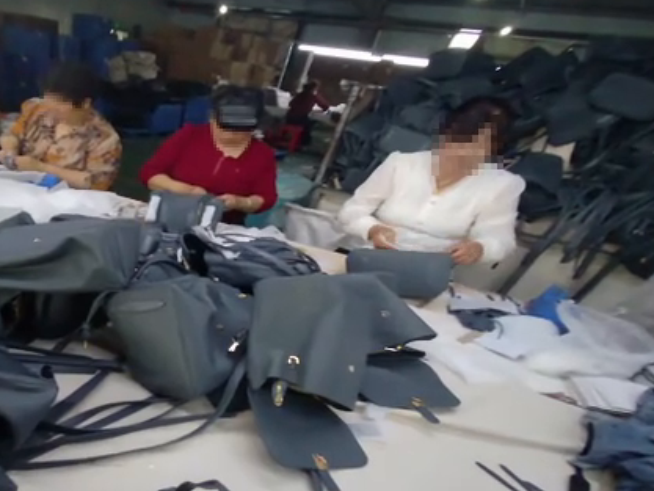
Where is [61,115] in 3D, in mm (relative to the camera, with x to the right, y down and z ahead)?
(-888, -601, 1604)

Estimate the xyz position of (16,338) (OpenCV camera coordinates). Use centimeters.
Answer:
(-56.5, 21.9, 78.1)

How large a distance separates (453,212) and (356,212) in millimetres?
294

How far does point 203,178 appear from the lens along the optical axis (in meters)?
1.937

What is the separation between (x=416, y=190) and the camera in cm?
186.2

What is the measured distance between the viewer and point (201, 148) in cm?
193.8

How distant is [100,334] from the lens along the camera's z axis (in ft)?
2.728

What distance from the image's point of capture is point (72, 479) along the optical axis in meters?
0.546

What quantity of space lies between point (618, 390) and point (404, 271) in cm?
54.2

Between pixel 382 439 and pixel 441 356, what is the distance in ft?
1.260

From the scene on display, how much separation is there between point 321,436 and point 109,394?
1.172 ft

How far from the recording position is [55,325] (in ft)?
2.648

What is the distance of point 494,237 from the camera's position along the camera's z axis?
178.4cm

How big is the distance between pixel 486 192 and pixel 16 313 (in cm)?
148.8

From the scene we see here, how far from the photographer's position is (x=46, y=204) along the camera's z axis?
4.038ft

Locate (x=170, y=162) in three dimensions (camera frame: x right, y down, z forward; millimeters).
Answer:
(-592, -429, 1893)

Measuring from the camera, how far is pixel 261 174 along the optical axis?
6.711ft
